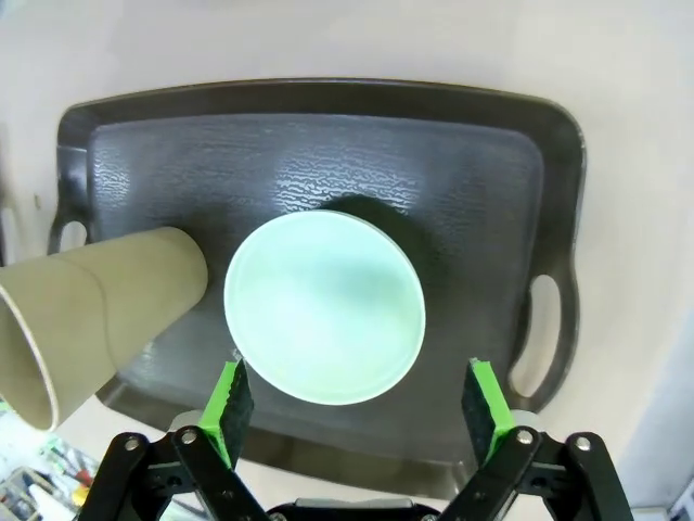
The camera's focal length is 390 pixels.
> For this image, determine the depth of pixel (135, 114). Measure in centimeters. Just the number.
25.2
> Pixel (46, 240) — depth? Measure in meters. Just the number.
0.321
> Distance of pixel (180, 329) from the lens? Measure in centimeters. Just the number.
30.2
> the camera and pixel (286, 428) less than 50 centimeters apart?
Yes
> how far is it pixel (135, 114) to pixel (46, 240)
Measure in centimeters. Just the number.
19.0
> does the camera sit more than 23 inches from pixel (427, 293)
No
